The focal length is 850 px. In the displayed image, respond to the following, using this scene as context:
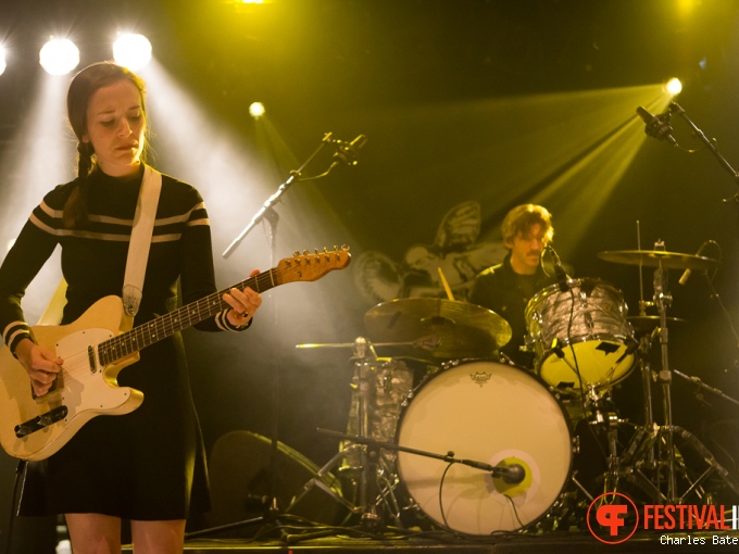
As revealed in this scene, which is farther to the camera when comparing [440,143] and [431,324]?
[440,143]

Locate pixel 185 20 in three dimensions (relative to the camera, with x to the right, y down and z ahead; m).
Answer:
(-1.51, -2.11, 6.97)

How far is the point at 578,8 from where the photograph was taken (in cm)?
712

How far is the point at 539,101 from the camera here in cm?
734

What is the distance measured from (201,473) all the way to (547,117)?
17.9 feet

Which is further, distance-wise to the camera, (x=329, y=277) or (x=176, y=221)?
(x=329, y=277)

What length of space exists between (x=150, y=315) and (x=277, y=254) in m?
4.35

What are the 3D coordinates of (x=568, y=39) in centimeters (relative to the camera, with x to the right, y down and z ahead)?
(169, -201, 719)

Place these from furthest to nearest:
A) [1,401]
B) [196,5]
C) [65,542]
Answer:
[196,5]
[65,542]
[1,401]

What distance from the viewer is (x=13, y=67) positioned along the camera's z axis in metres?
6.69

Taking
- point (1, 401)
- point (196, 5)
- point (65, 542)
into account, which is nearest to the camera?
point (1, 401)

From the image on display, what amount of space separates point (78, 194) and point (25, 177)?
4.24 m

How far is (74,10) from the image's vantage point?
259 inches

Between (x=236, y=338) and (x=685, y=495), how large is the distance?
12.0 ft

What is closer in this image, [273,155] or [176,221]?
[176,221]

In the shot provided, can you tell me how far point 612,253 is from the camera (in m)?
5.20

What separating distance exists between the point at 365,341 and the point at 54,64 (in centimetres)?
323

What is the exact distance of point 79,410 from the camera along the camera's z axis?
2618 millimetres

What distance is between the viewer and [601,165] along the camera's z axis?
7.32 meters

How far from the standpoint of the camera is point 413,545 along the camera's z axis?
4437 millimetres

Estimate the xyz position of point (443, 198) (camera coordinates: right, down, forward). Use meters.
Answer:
(0.64, -0.68, 7.33)

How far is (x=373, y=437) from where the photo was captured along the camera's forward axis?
5750 mm

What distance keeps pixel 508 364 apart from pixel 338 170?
297 cm
